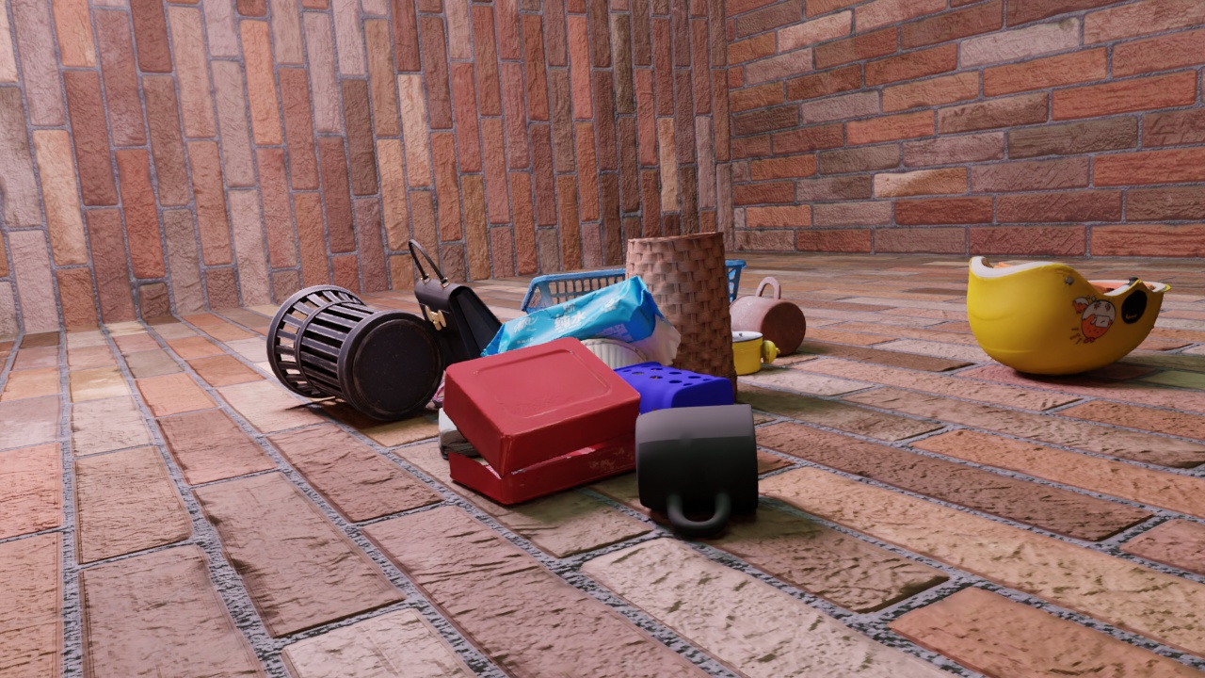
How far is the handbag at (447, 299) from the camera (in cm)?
111.7
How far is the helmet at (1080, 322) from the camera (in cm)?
110.2
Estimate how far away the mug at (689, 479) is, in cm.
69.4
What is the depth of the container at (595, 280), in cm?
151.1
